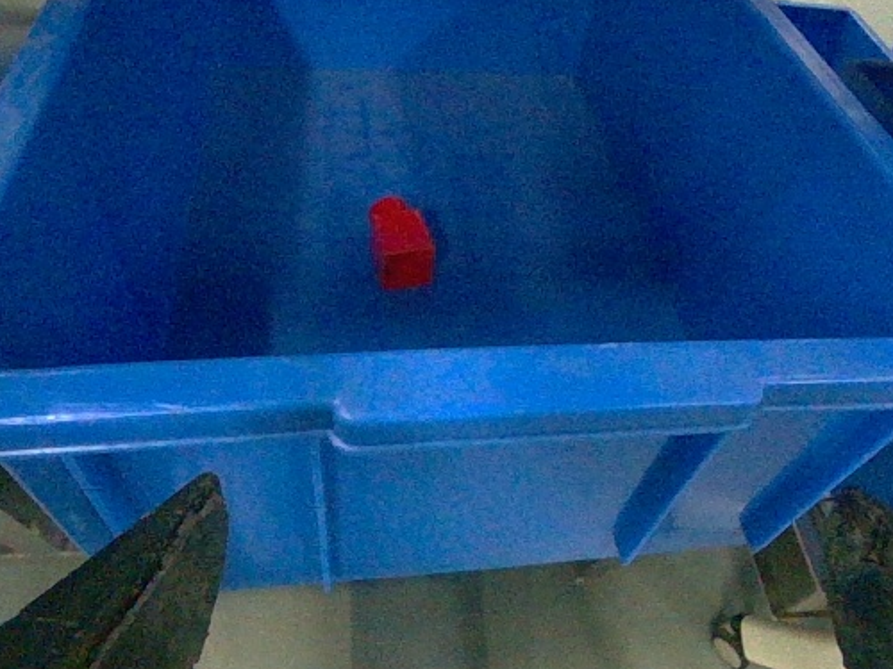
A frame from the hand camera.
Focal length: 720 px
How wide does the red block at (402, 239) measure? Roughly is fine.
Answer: I'd put it at 4 cm.
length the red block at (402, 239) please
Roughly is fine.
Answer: 6 cm.
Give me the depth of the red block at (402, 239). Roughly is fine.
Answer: 43 cm from the camera.
